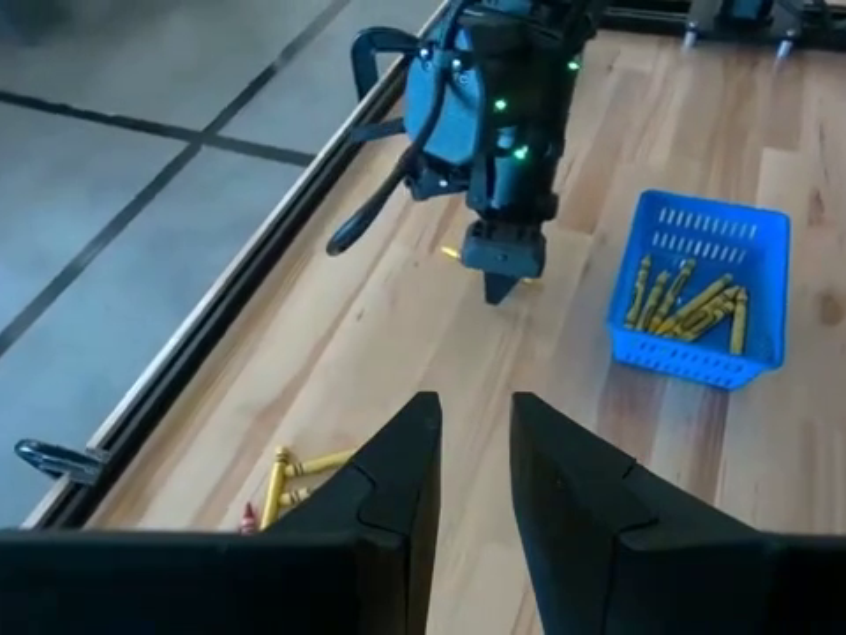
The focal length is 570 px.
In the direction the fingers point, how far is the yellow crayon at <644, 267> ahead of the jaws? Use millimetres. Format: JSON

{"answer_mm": 381}

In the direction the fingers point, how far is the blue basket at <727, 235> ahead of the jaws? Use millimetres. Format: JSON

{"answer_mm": 373}

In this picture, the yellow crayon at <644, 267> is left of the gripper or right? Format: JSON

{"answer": "right"}

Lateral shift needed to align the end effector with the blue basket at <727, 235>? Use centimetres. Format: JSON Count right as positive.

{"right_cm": 23.9}

